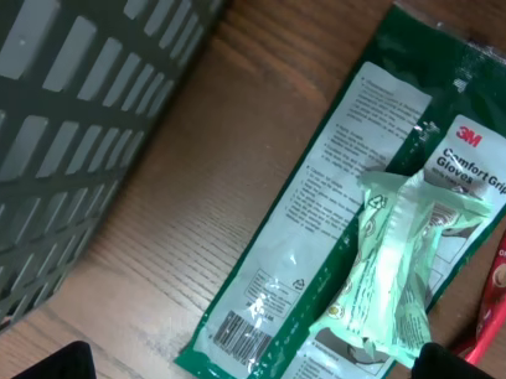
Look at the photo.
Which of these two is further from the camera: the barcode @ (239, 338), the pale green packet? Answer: barcode
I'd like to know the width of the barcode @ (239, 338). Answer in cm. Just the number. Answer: 3.5
